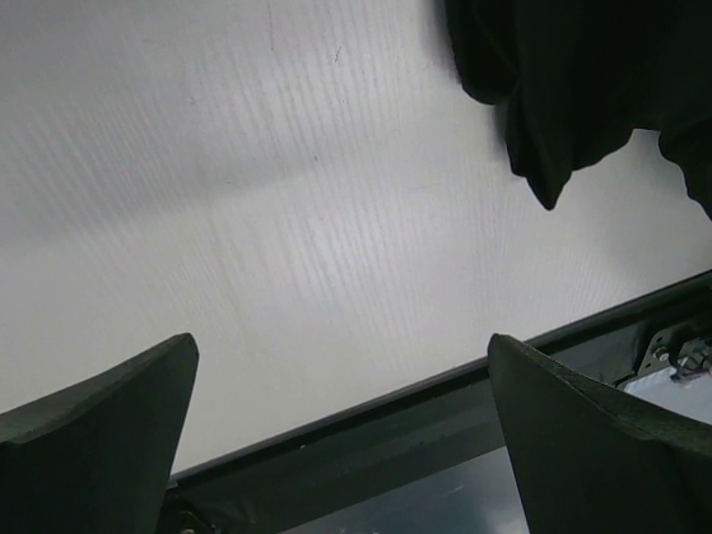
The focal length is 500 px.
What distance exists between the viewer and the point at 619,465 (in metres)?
0.078

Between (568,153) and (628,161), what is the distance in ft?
0.244

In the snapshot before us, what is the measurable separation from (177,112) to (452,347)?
248 mm

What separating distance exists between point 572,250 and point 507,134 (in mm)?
123

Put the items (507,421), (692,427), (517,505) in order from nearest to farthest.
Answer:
(692,427), (507,421), (517,505)

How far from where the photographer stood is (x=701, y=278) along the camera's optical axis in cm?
42.1

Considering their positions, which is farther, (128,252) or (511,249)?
(511,249)

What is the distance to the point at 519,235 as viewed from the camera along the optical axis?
30.5 cm

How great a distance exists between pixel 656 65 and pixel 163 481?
0.231m

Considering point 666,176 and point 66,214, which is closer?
point 66,214

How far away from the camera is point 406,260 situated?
289 mm

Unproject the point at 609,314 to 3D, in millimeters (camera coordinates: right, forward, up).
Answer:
(207, 409, -39)

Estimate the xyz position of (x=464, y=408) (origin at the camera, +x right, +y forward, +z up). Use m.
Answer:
(0.092, 0.423, -0.121)

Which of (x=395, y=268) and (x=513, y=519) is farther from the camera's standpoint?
(x=513, y=519)

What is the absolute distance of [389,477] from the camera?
0.465m

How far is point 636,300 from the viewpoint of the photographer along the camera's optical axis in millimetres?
407

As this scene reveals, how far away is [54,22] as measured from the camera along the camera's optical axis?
0.546ft

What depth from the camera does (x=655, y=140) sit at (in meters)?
0.292

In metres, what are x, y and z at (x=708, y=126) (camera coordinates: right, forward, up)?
(0.161, 0.232, 0.064)

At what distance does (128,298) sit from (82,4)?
0.431ft

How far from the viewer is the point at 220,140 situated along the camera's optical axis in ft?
0.688

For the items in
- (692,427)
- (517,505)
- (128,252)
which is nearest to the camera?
(692,427)
